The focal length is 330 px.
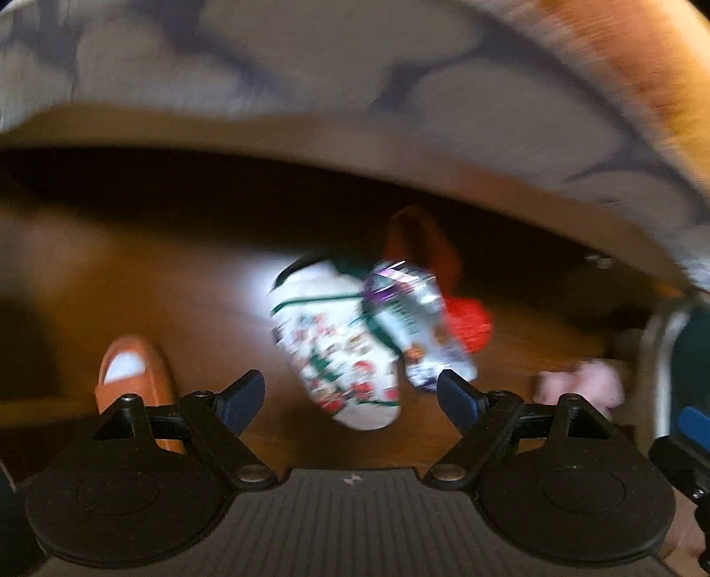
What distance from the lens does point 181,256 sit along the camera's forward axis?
1.290ft

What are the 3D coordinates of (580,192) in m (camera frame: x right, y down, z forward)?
(0.161, -0.072, 0.185)

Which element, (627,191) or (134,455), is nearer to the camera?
(134,455)

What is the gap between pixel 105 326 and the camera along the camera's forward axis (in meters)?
0.37

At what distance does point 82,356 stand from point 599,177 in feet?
2.01

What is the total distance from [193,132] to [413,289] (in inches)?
9.63

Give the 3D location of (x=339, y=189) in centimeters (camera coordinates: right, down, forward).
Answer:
(-1.5, -13.8, 41.7)

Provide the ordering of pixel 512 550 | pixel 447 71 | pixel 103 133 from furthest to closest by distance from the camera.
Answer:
pixel 103 133, pixel 447 71, pixel 512 550

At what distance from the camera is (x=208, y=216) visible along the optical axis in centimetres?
40.1

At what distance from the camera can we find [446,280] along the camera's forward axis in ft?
1.34

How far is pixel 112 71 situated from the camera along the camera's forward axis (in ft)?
0.43

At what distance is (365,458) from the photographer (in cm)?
38.6

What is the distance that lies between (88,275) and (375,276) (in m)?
0.41

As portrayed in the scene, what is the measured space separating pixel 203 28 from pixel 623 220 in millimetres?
320

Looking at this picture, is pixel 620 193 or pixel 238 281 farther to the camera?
pixel 238 281

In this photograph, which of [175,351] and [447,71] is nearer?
[447,71]

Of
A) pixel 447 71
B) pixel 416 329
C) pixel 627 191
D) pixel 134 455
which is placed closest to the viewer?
pixel 134 455

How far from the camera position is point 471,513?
1.88 inches

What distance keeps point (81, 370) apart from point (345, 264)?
421 millimetres

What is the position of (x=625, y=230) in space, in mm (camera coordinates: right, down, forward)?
(245, -59, 218)

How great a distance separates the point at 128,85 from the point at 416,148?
20.0 centimetres

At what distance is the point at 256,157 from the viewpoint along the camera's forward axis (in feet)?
1.36

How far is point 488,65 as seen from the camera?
11.1cm
